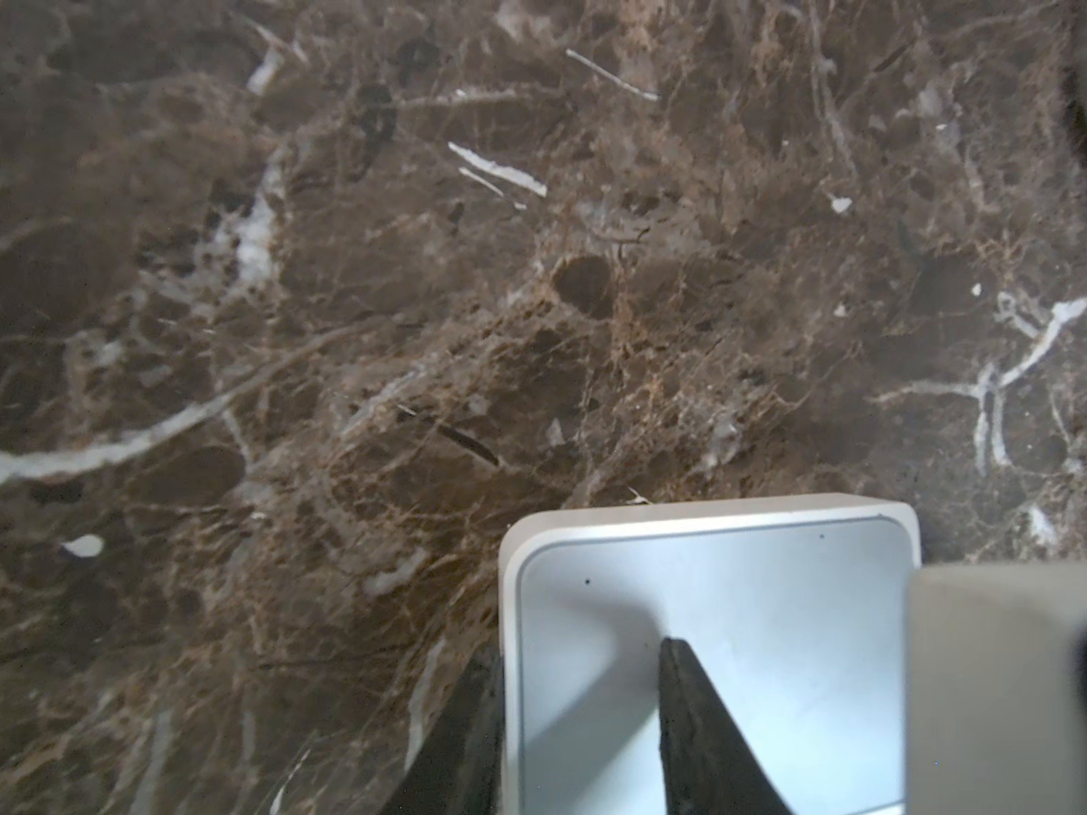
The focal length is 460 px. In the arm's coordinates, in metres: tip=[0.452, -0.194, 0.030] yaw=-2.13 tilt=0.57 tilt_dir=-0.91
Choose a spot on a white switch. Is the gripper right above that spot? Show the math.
White switch: pixel (706, 636)
Going straight down, the gripper lands at: (576, 671)
Offset right in the picture ≈ 0.029 m
Offset up in the picture ≈ 0.004 m
Picture right, in the arm's axes = (cos(yaw), sin(yaw)) = (cos(-2.13), sin(-2.13)) = (-0.531, -0.848)
Picture up, in the arm's axes = (-sin(yaw), cos(yaw)) = (0.848, -0.531)
Move = offset right × picture right + offset up × picture up = 0.029 × (-0.531, -0.848) + 0.004 × (0.848, -0.531) = (-0.012, -0.027) m
New position = tip + move = (0.452, -0.194) + (-0.012, -0.027) = (0.440, -0.221) m
Distance to move = √((-0.012)² + (-0.027)²) = 0.030 m
Lined up (within 0.02 m)? 0.030 ≥ 0.02, so no
